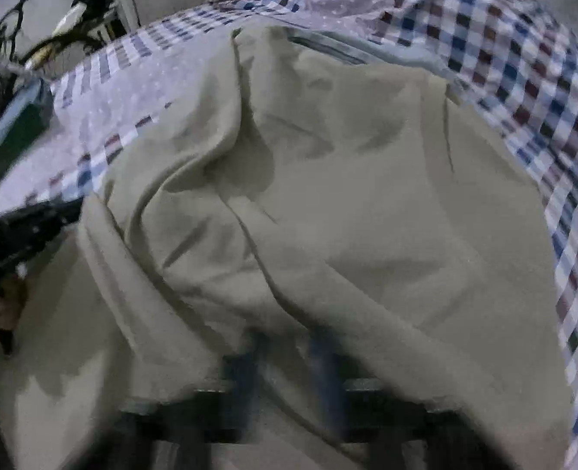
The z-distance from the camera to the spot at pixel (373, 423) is 2 in.
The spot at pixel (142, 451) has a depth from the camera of 2 in.
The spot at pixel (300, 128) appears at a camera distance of 6 in.
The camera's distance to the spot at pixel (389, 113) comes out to 5 in.
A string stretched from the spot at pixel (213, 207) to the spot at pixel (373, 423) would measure 5 in.
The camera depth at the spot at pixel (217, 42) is 15 in.
